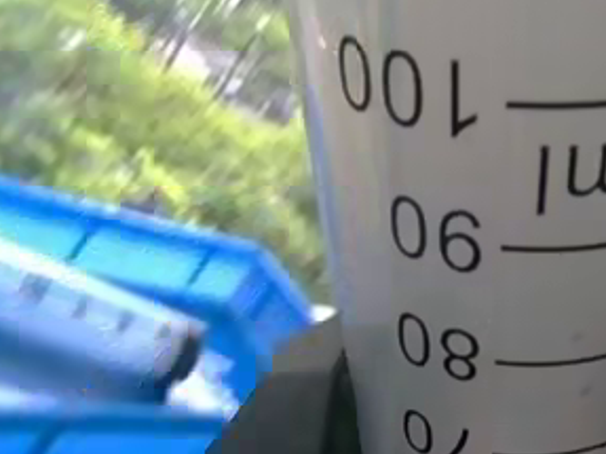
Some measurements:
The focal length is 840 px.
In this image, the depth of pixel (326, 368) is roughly 7.4 centimeters.
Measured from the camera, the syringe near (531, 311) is 5.7 centimeters away.
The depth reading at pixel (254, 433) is 6.8 centimeters.
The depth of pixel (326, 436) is 6.6 centimeters.
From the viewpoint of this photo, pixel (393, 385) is 6.7 centimeters away.
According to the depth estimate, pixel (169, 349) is 62.2 centimeters from the camera.
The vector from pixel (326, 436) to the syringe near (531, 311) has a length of 2.0 centimeters.
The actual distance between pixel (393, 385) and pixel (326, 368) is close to 0.9 centimeters.
